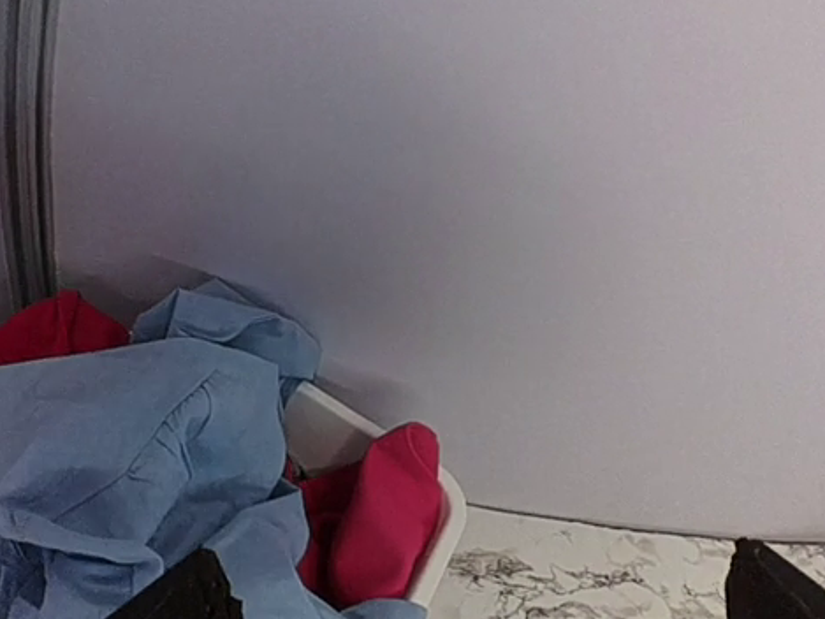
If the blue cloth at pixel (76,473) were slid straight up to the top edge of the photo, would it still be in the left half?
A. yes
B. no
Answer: A
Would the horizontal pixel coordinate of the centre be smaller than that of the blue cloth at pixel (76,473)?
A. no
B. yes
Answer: A
